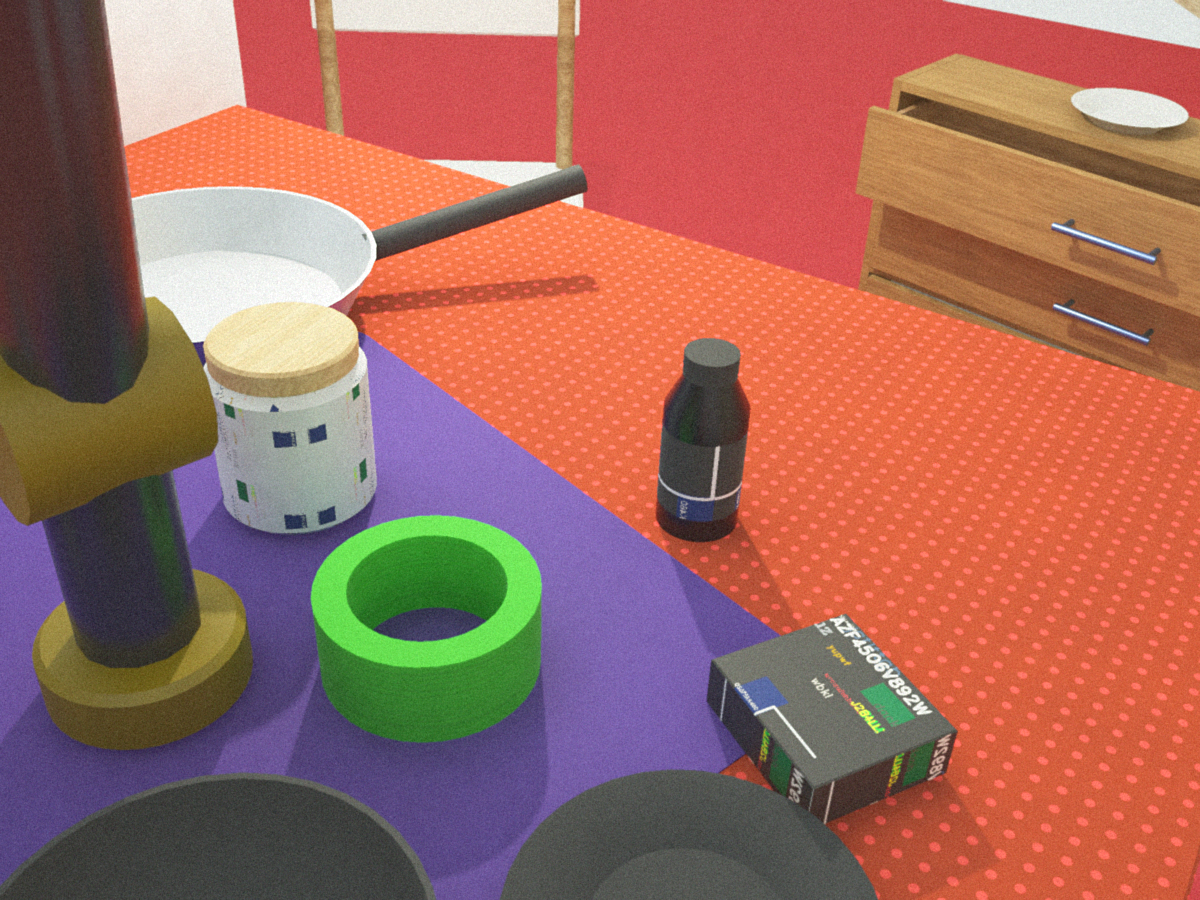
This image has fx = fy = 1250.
lens-to-box seen at (829, 718) distance	56 cm.
the box seen at (829, 718) to the bottle seen at (703, 444) straight line	17 cm.
farther from viewpoint pixel (418, 568) vs pixel (572, 342)	Pixel (572, 342).
d(the jar seen at (291, 417), pixel (531, 879))	27 cm.
the bottle seen at (703, 444) depth (from camera)	67 cm.
deeper of the jar seen at (291, 417) and pixel (730, 170)	Pixel (730, 170).
depth of pixel (531, 879)	50 cm.
viewer distance to pixel (1106, 80)	404 cm.
